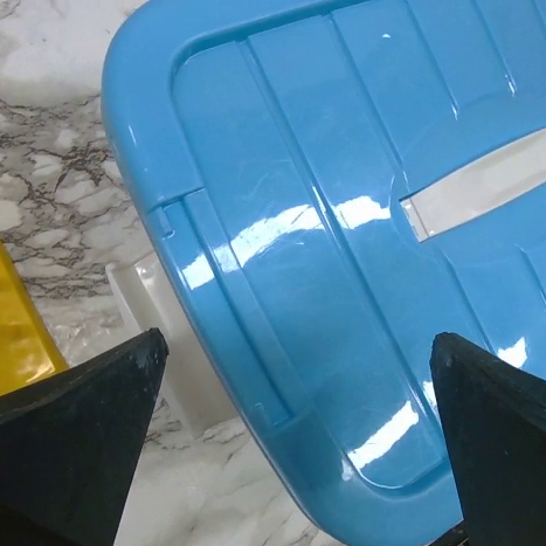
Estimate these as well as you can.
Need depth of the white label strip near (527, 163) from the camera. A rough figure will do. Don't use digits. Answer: twenty-three centimetres
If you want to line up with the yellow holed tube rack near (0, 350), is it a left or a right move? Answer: left
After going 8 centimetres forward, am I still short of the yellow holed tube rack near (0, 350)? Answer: no
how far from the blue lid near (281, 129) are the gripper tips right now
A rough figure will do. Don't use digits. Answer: nine centimetres
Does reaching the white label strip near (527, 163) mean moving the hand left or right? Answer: right
